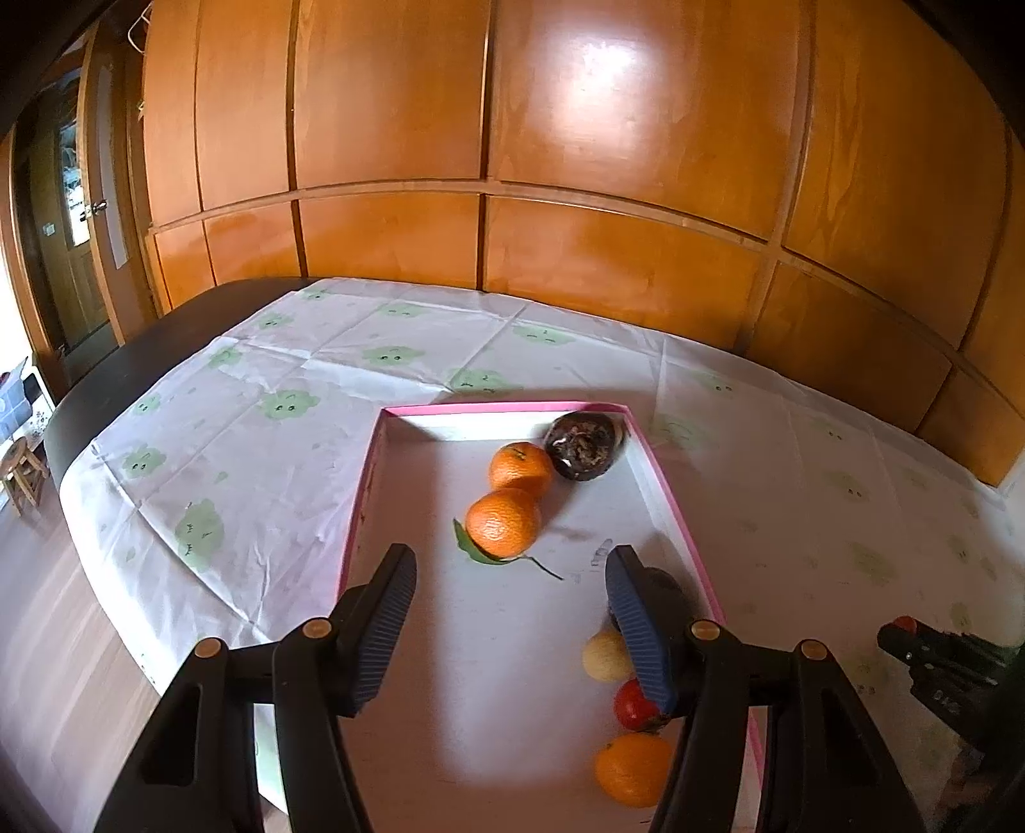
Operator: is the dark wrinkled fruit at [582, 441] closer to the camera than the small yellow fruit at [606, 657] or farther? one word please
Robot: farther
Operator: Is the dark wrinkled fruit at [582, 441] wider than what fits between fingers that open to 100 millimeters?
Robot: no
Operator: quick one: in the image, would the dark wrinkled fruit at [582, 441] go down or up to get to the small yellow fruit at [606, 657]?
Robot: down
